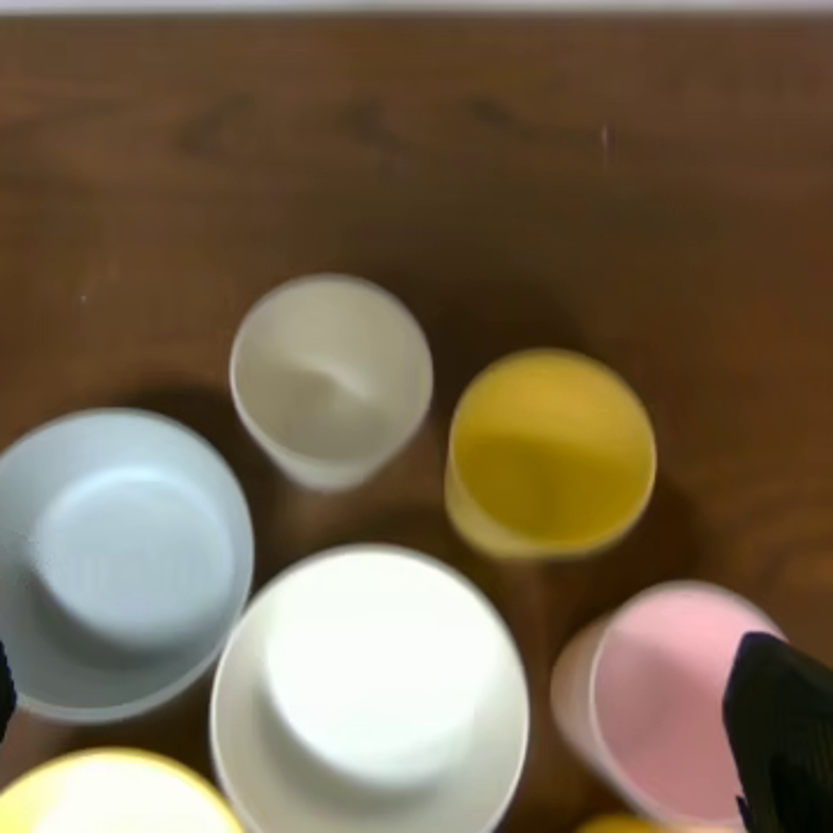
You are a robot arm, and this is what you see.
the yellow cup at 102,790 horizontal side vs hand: left
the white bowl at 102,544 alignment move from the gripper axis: 11.8 cm left and 12.7 cm down
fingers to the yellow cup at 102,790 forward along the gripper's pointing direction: 14.1 cm
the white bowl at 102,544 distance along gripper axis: 21.5 cm
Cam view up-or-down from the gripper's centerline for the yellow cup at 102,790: down
